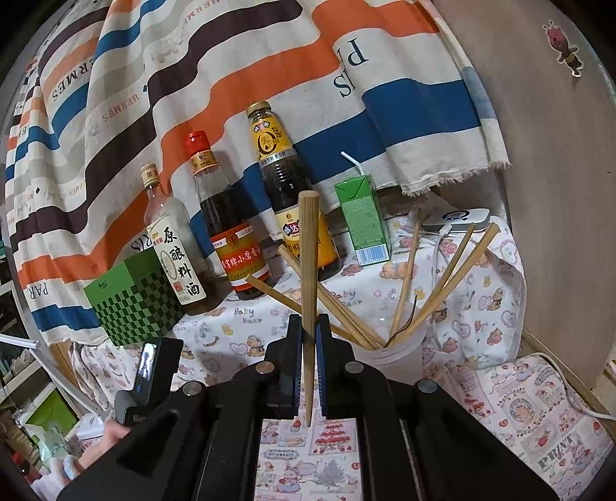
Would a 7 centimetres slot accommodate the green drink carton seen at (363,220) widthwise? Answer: Yep.
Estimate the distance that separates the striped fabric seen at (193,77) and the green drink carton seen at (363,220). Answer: 36.4 centimetres.
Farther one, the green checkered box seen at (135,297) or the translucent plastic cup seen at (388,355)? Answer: The green checkered box.
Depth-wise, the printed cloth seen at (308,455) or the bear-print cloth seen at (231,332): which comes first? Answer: The printed cloth.
